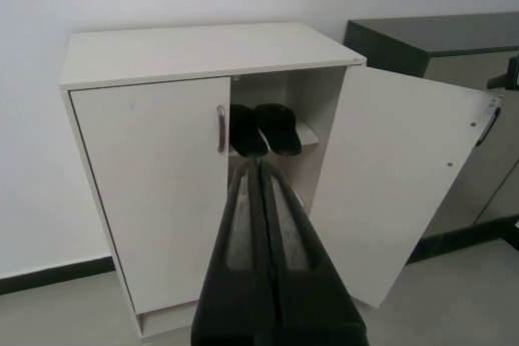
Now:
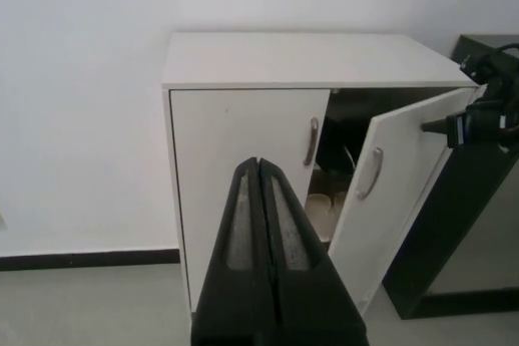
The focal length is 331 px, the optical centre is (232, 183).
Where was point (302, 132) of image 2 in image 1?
[210, 121]
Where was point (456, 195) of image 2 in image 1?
hidden
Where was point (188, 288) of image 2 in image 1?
[129, 294]
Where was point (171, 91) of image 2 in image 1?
[71, 92]
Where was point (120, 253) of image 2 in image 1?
[55, 269]
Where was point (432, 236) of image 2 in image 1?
hidden
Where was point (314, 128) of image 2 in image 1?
[221, 115]
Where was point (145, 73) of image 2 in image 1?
[50, 78]
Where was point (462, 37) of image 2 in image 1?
[350, 23]
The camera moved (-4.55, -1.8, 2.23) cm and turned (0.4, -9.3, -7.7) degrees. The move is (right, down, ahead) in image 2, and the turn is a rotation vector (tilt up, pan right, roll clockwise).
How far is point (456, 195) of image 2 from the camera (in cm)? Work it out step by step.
Same point in image 1: hidden, so can't triangulate
Depth ≈ 80.2 cm
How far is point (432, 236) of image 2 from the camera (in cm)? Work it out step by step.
Same point in image 1: hidden, so can't triangulate
Depth ≈ 88.9 cm
